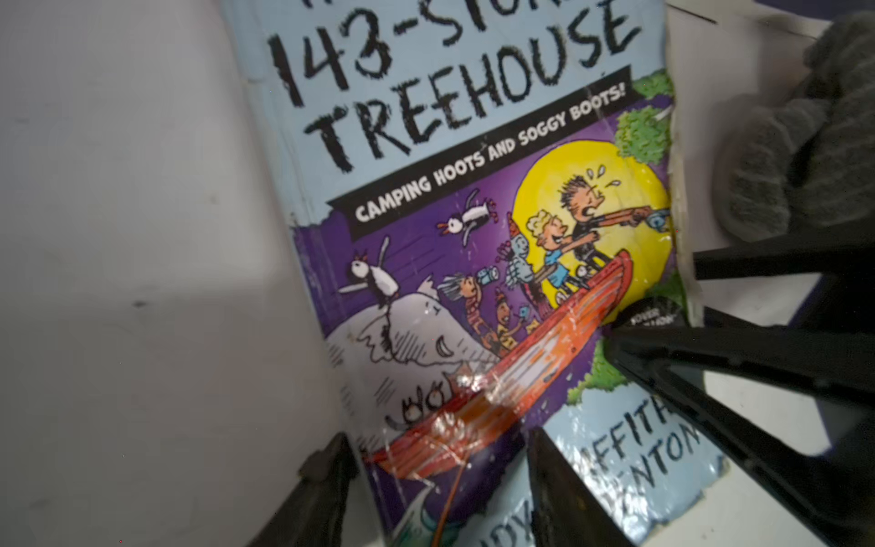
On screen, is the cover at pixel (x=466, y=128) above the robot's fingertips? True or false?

true

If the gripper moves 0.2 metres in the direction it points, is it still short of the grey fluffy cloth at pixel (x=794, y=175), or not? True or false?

false

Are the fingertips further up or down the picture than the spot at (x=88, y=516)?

up

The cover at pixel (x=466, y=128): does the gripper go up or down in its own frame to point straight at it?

up

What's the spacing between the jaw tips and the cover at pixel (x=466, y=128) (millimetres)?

approximately 92 millimetres

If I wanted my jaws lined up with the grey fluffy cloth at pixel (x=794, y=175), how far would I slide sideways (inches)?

7.0 inches to the right

